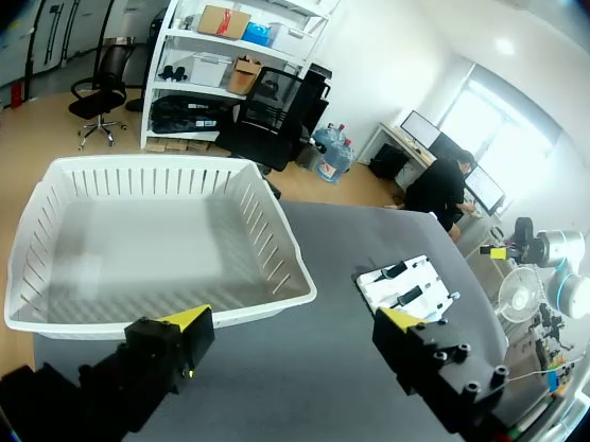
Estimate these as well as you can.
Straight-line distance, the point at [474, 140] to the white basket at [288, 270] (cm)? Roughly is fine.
roughly 331 centimetres
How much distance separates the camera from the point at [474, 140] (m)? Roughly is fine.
roughly 2.15 metres
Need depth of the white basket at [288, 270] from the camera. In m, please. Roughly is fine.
roughly 0.26 metres
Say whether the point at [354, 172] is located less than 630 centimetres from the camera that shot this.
yes
